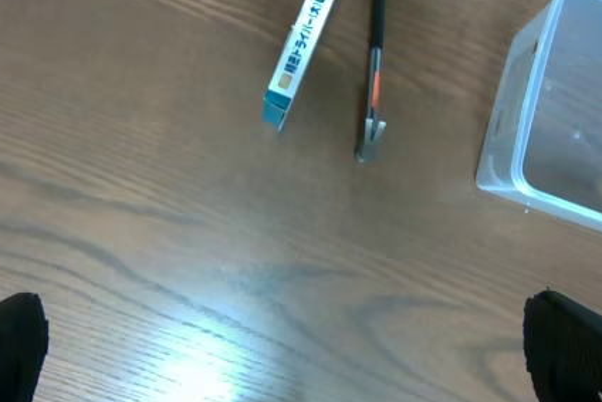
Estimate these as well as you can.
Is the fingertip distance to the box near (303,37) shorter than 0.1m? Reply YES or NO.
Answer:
NO
